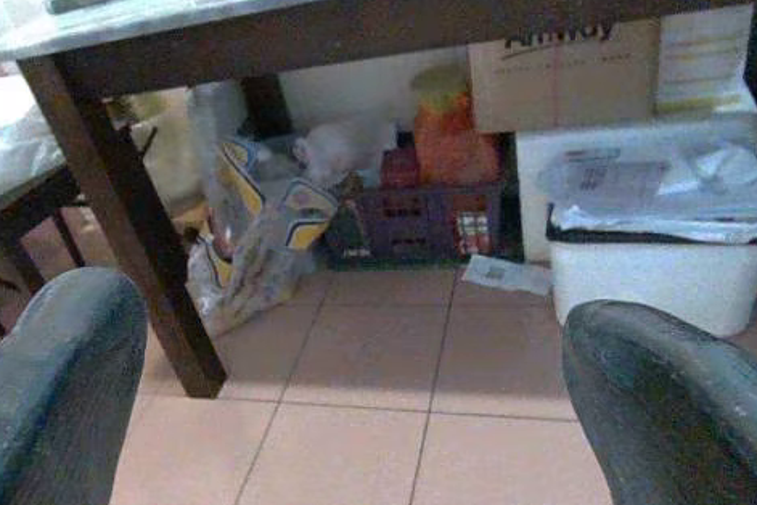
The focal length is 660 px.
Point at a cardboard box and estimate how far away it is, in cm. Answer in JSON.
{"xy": [577, 78], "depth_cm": 105.7}
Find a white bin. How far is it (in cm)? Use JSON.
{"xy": [703, 283], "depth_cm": 94.6}
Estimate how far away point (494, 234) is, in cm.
126.8
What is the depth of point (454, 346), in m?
1.147
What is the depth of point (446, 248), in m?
1.320
